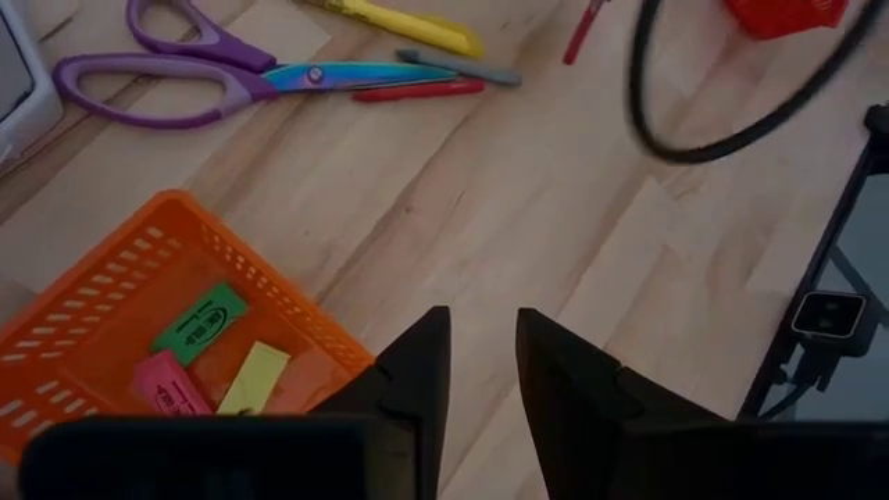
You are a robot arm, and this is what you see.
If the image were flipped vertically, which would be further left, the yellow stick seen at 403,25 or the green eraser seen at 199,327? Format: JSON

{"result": "the green eraser"}

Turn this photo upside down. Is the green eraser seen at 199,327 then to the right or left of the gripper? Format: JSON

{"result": "right"}

